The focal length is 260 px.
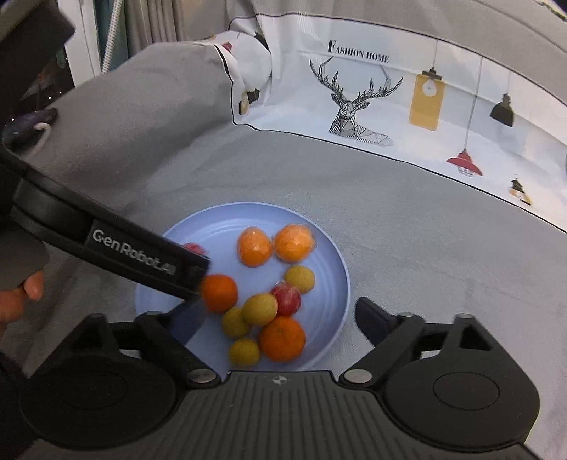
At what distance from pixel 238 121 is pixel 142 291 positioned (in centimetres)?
38.0

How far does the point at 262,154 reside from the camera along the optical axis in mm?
412

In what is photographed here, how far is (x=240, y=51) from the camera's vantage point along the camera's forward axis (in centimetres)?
41.0

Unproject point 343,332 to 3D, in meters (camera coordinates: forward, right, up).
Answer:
(0.224, 0.056, -0.085)

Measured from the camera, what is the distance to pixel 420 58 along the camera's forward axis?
0.375 metres

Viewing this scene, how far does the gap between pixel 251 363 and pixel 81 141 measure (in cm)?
28.3

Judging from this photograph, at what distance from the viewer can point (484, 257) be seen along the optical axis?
0.274 m

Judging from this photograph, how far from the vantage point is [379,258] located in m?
0.279

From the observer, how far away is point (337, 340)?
8.61 inches

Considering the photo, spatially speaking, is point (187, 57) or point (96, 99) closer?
point (96, 99)

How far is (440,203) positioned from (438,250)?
0.097 m

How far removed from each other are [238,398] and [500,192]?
1.751 ft

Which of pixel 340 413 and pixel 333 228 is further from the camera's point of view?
pixel 333 228

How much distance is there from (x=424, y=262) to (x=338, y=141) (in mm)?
274

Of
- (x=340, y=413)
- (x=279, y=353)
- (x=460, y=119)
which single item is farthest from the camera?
(x=460, y=119)

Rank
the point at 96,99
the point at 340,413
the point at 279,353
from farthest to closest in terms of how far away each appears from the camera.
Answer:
the point at 96,99
the point at 279,353
the point at 340,413

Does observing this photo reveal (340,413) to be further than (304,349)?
No

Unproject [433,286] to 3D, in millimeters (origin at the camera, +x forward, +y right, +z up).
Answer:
(252, 167, -53)

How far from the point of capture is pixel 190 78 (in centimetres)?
33.3

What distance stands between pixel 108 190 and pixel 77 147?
72mm

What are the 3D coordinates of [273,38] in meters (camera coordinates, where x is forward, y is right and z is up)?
(0.448, -0.016, 0.426)

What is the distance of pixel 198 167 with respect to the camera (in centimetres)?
38.8

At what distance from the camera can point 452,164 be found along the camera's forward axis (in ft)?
1.342
